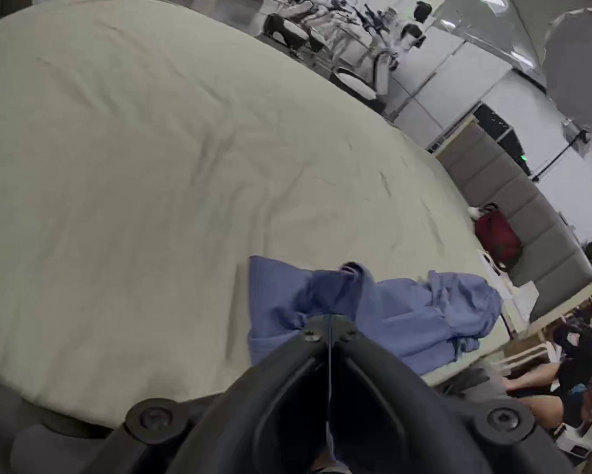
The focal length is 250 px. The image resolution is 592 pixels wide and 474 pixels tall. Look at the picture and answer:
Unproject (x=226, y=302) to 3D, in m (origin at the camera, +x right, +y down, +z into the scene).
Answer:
(-0.060, 0.057, 0.208)

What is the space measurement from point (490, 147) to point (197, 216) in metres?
1.43

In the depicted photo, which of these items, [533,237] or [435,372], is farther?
[533,237]

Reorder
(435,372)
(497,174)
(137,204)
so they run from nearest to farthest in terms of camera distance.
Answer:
(137,204) < (435,372) < (497,174)

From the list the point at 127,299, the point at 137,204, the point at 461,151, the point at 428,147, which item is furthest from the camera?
the point at 428,147

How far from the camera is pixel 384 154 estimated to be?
2.322 feet

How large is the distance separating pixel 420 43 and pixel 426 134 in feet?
3.82

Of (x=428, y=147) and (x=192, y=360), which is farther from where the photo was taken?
(x=428, y=147)

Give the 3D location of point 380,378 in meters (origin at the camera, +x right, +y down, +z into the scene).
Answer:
(0.024, 0.045, 0.066)

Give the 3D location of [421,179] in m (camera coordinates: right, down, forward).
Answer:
(0.443, -0.200, 0.787)

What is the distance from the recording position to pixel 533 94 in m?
3.79

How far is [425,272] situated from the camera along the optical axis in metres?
0.43

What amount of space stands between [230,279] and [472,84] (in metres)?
3.36

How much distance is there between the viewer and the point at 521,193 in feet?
2.67

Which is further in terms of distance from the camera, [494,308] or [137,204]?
[494,308]

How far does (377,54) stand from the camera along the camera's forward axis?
2049 mm

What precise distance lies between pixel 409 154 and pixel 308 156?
707mm

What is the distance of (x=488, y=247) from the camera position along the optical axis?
80.9cm

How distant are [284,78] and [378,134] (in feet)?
1.32

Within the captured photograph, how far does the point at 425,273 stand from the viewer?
0.42 metres

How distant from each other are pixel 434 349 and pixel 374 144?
0.63 m

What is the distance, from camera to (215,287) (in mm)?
210

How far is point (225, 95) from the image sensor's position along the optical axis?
15.66 inches
